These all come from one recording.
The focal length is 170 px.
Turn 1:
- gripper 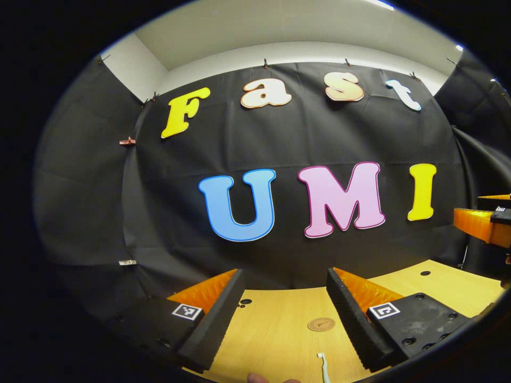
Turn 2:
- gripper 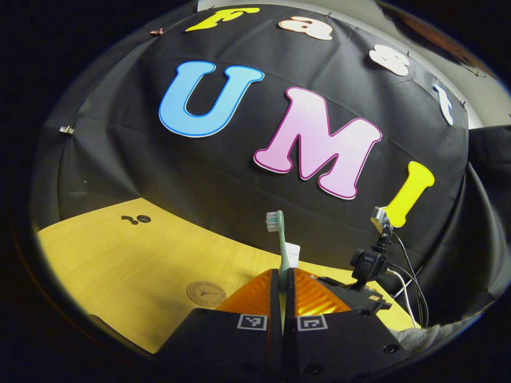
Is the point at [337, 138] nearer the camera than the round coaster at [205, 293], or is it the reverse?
The round coaster at [205, 293]
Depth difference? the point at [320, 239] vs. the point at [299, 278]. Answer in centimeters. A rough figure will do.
Around 47cm
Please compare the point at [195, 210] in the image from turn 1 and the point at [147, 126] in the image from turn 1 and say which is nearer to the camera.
The point at [195, 210] in the image from turn 1
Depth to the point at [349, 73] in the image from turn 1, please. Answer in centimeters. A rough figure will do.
Around 61cm
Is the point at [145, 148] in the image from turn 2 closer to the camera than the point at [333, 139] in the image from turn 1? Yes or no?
Yes
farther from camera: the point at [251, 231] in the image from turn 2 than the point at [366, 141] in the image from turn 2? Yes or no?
Yes
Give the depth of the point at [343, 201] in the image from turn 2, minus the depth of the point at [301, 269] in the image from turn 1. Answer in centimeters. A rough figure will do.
-15cm
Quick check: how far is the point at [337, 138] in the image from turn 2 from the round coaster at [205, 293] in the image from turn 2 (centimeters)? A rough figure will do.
Around 61cm
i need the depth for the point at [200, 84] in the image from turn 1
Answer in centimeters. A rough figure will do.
Around 81cm
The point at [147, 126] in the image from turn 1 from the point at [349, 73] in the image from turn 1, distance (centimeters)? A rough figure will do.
Around 124cm
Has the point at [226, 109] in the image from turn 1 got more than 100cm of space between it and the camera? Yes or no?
No
